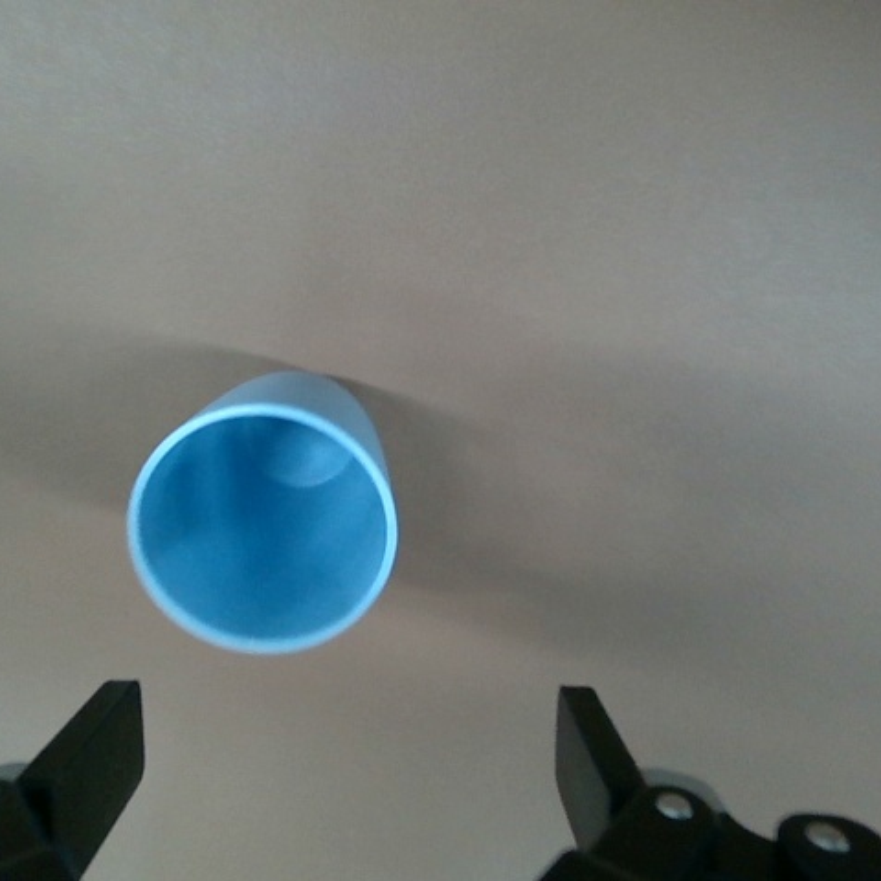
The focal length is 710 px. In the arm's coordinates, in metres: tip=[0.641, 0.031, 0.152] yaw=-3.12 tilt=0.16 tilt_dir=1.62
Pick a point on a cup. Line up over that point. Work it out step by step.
Cup: at (261, 509)
Where the gripper would land: (366, 567)
Offset right in the image ≈ -0.045 m
Offset up in the image ≈ -0.002 m
Image right, in the arm's axes = (cos(yaw), sin(yaw)) = (cos(-3.12), sin(-3.12)) = (-1.000, -0.022)
Image up, in the arm's axes = (-sin(yaw), cos(yaw)) = (0.022, -1.000)
Move = offset right × image right + offset up × image up = -0.045 × (-1.000, -0.022) + (-0.002) × (0.022, -1.000) = (0.045, 0.003) m
New position = tip + move = (0.641, 0.031) + (0.045, 0.003) = (0.686, 0.034) m
Distance to move = √(0.045² + 0.003²) = 0.045 m
Lined up to begin with (within 0.02 m)? 0.045 ≥ 0.02, so no
